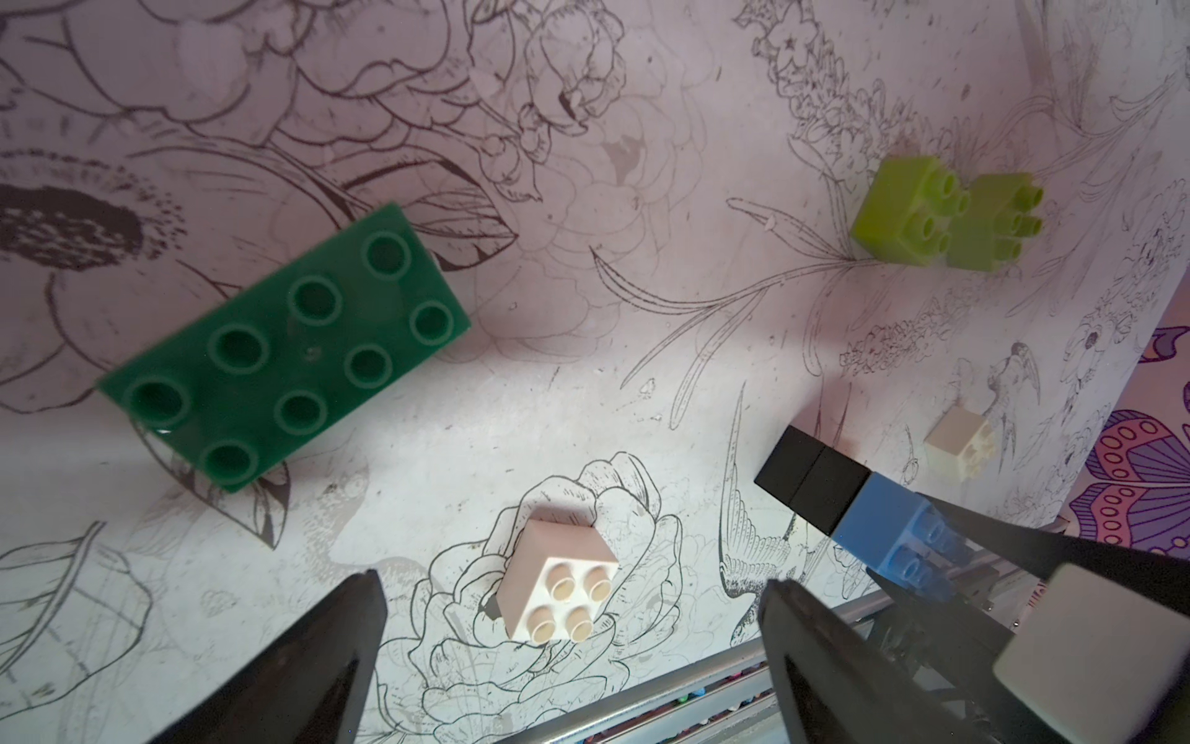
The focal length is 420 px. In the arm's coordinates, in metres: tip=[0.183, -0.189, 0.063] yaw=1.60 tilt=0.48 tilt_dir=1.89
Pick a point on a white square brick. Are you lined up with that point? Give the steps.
White square brick: pixel (555, 584)
Where the gripper would land: (503, 474)
Gap right in the picture ≈ 0.008 m
Gap up in the picture ≈ -0.029 m
Picture right, in the arm's axes = (cos(yaw), sin(yaw)) = (cos(1.60), sin(1.60)) = (-0.029, 1.000)
Picture up, in the arm's axes = (-sin(yaw), cos(yaw)) = (-1.000, -0.029)
Move = gap right × picture right + gap up × picture up = 0.008 × (-0.029, 1.000) + (-0.029) × (-1.000, -0.029) = (0.029, 0.009) m
Goal = tip + move = (0.183, -0.189) + (0.029, 0.009) = (0.212, -0.180) m
Length of the move = √(0.029² + 0.009²) = 0.030 m
Lined up (within 0.02 m)? 0.030 ≥ 0.02, so no
